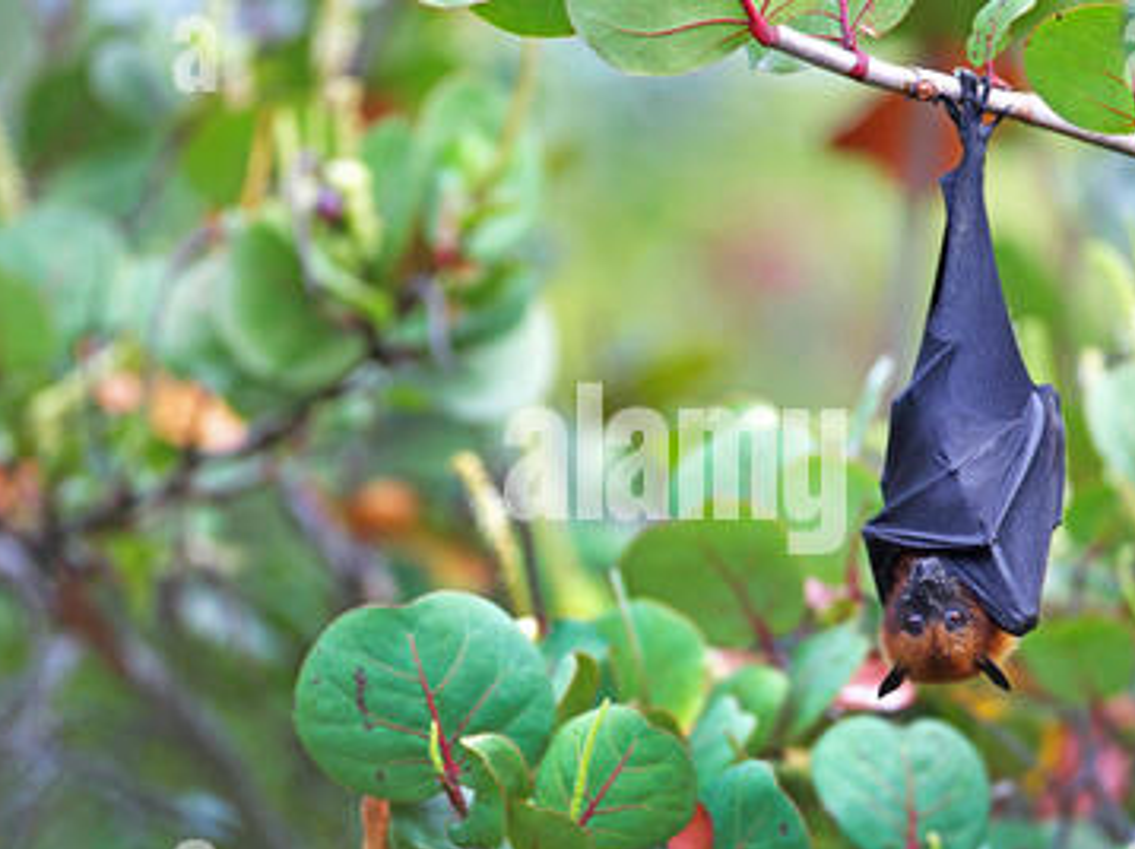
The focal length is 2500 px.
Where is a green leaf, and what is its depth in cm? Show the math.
Location: (394, 698)
Endpoints: (296, 723), (540, 657)
Size in pixels = sqrt((540 - 296)**2 + (723 - 657)**2) = 253 px
True size ~ 11.1 cm
Distance from the camera = focal length * true size / size in pixels = 2500 * 11.1 / 253 = 109.7 cm
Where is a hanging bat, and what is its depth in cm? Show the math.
Location: (965, 457)
Endpoints: (952, 679), (984, 83)
Size in pixels = sqrt((984 - 952)**2 + (679 - 83)**2) = 597 px
True size ~ 29.1 cm
Distance from the camera = focal length * true size / size in pixels = 2500 * 29.1 / 597 = 121.9 cm
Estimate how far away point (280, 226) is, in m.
1.569
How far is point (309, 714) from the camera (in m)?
1.096
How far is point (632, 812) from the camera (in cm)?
110.1
